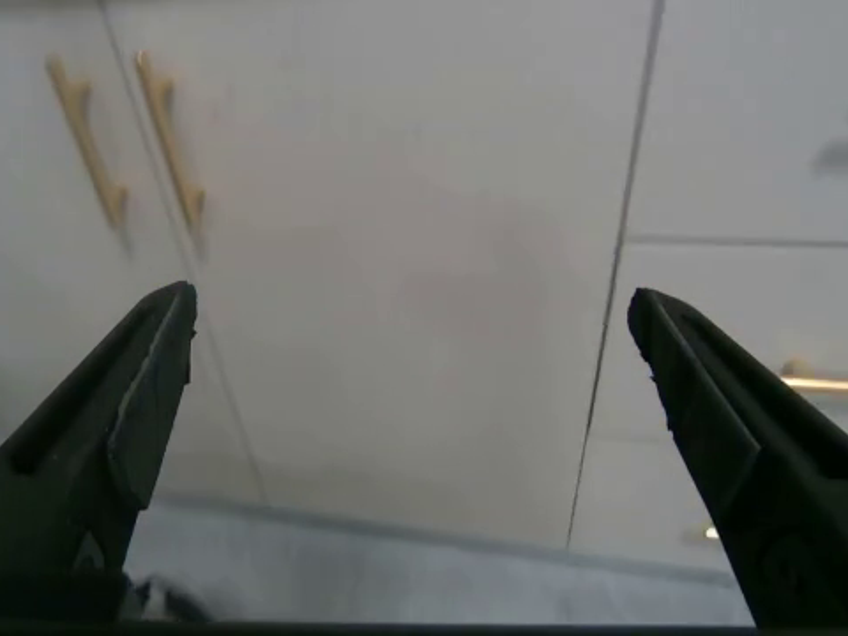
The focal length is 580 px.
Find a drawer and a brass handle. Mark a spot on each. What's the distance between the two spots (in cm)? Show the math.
Drawer: pixel (771, 159), depth ≈ 38.6 cm
Brass handle: pixel (158, 85), depth ≈ 44.1 cm
Gap across the image ≈ 43.7 cm
Depth gap = 44.1 - 38.6 = 5.5 cm
Straight-line distance = √(gap across the image² + depth gap²) = √(43.7² + 5.5²) = 44.0 cm
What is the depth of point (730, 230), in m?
0.421
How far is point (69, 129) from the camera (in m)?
0.485
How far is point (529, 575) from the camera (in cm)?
75.9
